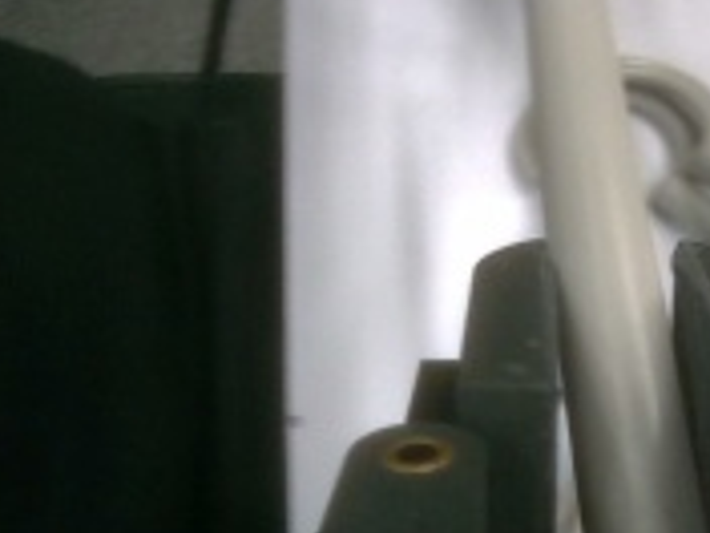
### Please tell me the depth of the spot at (506, 240) as seen from the camera.
27.2 centimeters

### Camera distance of the spot at (695, 413)?
8.4 centimeters

### Is the spot at (195, 50) or is the spot at (538, 466) the farther one from the camera?
the spot at (195, 50)

### Estimate depth: the spot at (409, 462).
7.1 centimeters

### I'd like to know the distance between the spot at (195, 50) and the spot at (695, 413).
112.9 centimeters

### distance from camera to the spot at (373, 70)?
30.9 centimeters

### What's the depth of the spot at (474, 62) in this frame?
30.8 centimeters

